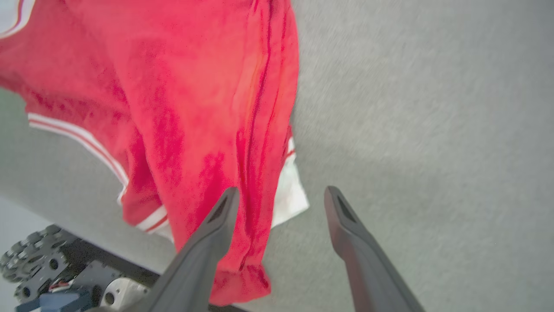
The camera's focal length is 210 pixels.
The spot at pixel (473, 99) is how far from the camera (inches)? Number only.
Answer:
8.0
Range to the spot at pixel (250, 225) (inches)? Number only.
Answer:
7.7
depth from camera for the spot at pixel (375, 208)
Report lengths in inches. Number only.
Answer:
7.8
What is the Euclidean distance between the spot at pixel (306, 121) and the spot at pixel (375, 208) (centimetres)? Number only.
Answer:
10.6
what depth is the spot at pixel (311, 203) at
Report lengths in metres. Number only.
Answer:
0.208
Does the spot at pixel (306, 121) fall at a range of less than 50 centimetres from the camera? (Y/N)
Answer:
Y
